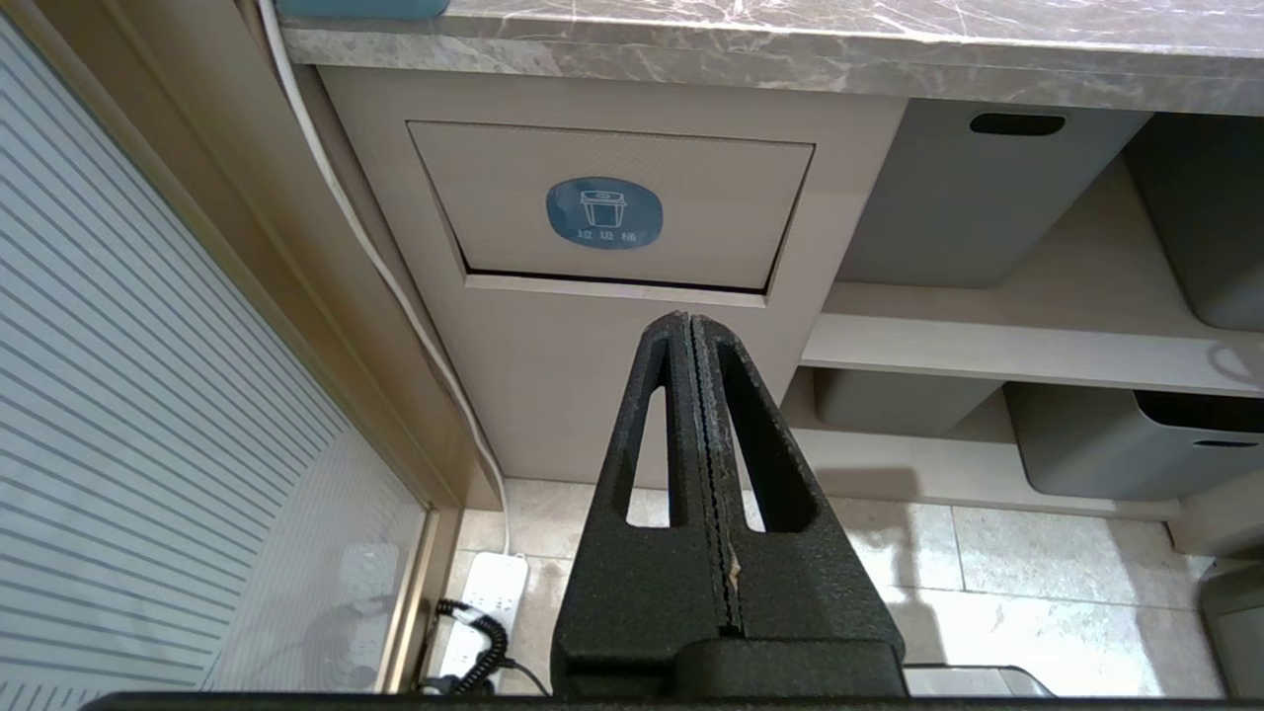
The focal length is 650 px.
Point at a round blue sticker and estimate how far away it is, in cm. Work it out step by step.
Pixel: (603, 210)
Edges: (547, 213), (662, 213)
Span in pixels = 662 − 547 = 115 px
Real span ≈ 9.9 cm
Depth = focal length × real span ÷ span in pixels = 650 × 9.9 ÷ 115 = 56.0 cm
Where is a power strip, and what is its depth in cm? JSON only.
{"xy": [498, 571], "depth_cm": 104.5}
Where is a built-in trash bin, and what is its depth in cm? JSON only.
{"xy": [1134, 445], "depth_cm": 87.4}
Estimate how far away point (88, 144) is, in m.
0.371
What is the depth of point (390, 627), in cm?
92.5
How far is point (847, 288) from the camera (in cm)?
79.7
